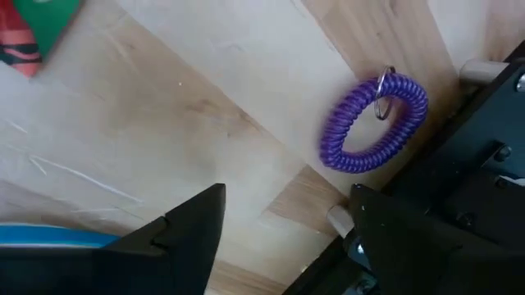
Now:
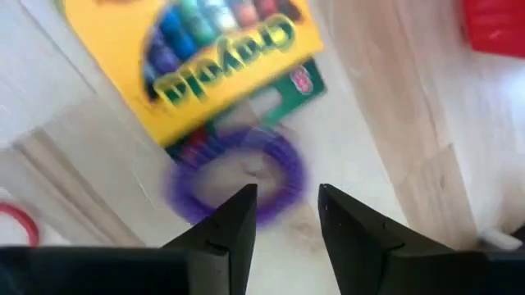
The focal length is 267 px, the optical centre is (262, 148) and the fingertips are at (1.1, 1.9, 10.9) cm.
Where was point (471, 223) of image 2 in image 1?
[445, 61]
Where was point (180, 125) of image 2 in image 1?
out of view
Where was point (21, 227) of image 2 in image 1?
out of view
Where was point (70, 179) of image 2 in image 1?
out of view
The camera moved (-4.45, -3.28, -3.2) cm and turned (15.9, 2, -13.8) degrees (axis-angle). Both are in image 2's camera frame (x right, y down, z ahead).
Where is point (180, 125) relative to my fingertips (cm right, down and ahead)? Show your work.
Same point in image 1: out of view, so can't triangulate
Depth ≈ 9.1 cm
Right of the camera = (x - centre x) · depth / focal length = (180 - 262) · 9.1 / 267 = -2.8 cm
Down from the camera = (y - centre y) · depth / focal length = (125 - 148) · 9.1 / 267 = -0.8 cm
Offset = (right, down, depth) - fingertips = (-2.8, -0.8, 9.1) - (1.1, 1.9, 10.9) = (-3.9, -2.7, -1.8) cm
Would closing now pinch that exact spot? no
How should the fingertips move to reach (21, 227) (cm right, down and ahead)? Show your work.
Same point in image 1: out of view, so can't triangulate
Depth ≈ 9.4 cm
Right of the camera = (x - centre x) · depth / focal length = (21 - 262) · 9.4 / 267 = -8.5 cm
Down from the camera = (y - centre y) · depth / focal length = (227 - 148) · 9.4 / 267 = 2.8 cm
Offset = (right, down, depth) - fingertips = (-8.5, 2.8, 9.4) - (1.1, 1.9, 10.9) = (-9.6, 0.9, -1.5) cm
Would closing now pinch that exact spot? no
